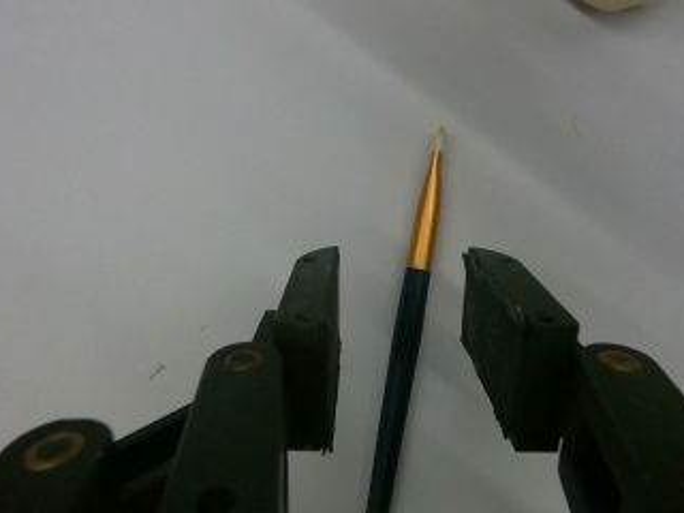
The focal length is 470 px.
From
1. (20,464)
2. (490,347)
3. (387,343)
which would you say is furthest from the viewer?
(387,343)

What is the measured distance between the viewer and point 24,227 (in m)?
0.15

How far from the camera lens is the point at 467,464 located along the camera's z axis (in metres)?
0.13

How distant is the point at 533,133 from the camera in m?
0.14

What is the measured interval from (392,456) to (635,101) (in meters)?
0.13

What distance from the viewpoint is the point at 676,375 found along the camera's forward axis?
13.0cm

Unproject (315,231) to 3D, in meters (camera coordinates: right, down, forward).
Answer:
(-0.008, -0.007, 0.142)

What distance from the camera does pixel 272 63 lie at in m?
0.15

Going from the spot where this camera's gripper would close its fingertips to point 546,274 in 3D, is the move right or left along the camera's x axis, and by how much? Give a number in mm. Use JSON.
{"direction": "right", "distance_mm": 47}

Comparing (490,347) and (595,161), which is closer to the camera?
(490,347)

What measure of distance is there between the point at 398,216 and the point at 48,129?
0.376 ft

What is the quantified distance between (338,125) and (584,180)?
0.08 metres

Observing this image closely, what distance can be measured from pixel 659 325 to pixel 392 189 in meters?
0.09

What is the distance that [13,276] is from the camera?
0.15 meters

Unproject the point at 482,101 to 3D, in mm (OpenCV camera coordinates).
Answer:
(43, -48, 142)

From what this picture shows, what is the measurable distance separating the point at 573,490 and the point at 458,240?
8.2 cm

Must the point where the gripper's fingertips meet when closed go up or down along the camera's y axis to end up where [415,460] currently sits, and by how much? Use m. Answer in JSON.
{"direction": "down", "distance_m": 0.053}

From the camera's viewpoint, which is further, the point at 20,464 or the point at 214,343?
the point at 214,343

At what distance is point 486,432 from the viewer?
0.13 meters

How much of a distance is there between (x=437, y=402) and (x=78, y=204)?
12.6 cm

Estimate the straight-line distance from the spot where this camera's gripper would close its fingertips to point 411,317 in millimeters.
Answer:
27

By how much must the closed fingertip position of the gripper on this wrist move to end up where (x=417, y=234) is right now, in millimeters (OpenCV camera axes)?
(9, -13, 26)

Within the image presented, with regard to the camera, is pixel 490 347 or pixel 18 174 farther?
pixel 18 174

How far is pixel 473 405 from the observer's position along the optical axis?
0.440 ft

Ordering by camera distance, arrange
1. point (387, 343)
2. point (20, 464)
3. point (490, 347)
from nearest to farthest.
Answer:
point (20, 464), point (490, 347), point (387, 343)

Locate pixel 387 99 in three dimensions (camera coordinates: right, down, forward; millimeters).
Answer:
(14, -49, 144)

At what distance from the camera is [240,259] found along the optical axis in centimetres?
14.3
